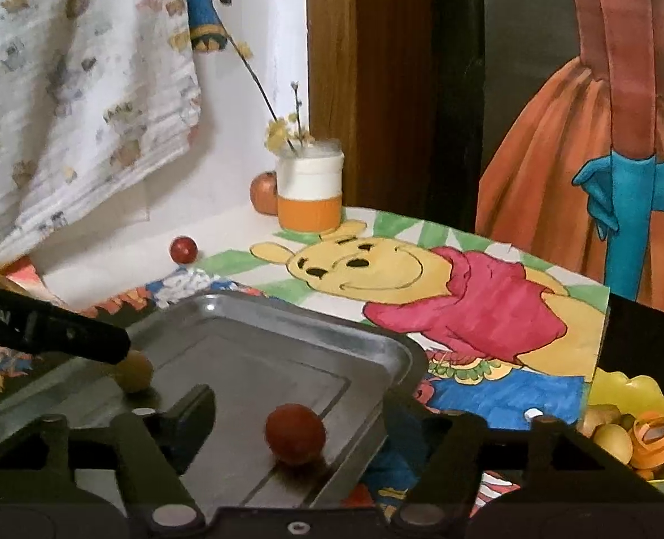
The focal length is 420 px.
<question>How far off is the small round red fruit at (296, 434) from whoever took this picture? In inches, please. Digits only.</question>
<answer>7.4</answer>
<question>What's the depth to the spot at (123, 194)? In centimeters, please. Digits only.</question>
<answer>45.5</answer>
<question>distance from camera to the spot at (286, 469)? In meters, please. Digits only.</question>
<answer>0.192</answer>
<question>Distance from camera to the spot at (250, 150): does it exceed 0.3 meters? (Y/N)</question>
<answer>Y</answer>
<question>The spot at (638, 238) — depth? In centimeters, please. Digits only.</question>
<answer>52.2</answer>
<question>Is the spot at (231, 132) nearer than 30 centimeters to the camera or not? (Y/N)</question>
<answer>N</answer>
